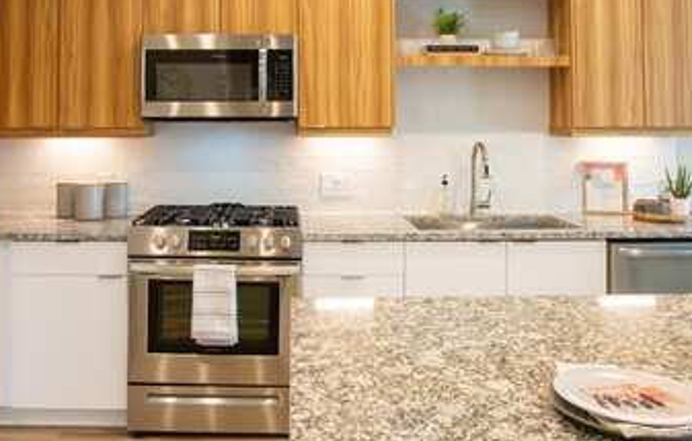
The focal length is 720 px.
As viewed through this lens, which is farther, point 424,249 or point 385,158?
point 385,158

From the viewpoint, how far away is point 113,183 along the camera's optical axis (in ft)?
11.7

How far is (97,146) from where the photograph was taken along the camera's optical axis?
3665mm

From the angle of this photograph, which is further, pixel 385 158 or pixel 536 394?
pixel 385 158

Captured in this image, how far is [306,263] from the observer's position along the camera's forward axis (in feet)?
10.5

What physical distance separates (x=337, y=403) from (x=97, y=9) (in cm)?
276

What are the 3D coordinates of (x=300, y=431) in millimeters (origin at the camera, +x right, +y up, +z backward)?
(-70, -314, -1086)

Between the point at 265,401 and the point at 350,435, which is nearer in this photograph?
the point at 350,435

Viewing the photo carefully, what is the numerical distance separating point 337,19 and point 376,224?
3.28ft

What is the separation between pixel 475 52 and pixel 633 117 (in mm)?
821

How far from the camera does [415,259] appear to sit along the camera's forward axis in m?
3.23

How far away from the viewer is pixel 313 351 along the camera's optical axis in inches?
59.3

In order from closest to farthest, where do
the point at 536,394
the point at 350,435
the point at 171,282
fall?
the point at 350,435 → the point at 536,394 → the point at 171,282

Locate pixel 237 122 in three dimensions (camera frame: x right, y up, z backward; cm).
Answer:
(-56, 51, -364)

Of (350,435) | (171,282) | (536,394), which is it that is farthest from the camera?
(171,282)

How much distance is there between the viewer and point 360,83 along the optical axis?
11.3 feet

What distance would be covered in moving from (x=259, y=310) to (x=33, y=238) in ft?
3.41

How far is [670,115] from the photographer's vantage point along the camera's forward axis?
3.61 meters

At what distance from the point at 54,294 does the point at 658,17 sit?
3.11 meters

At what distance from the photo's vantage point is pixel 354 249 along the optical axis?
3214mm

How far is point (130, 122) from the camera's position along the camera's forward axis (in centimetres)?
338

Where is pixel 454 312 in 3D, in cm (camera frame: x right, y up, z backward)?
(27, -23, -188)

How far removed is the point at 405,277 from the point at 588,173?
130cm
